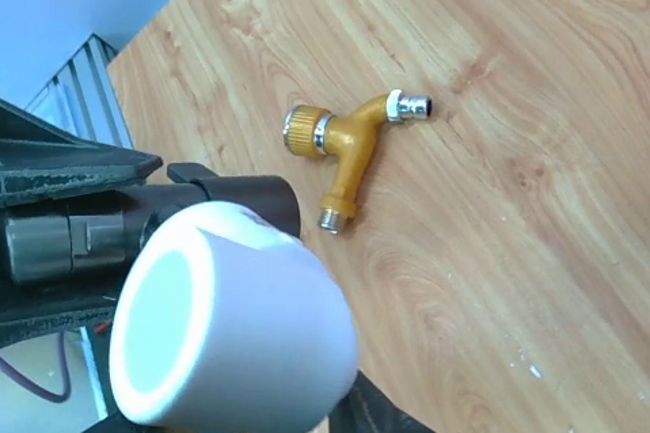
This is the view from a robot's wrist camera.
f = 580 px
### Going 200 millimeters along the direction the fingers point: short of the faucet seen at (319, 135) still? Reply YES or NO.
YES

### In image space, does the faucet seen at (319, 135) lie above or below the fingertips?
above

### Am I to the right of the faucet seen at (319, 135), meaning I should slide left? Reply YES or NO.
NO

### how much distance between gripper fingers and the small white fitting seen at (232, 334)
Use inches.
2.4

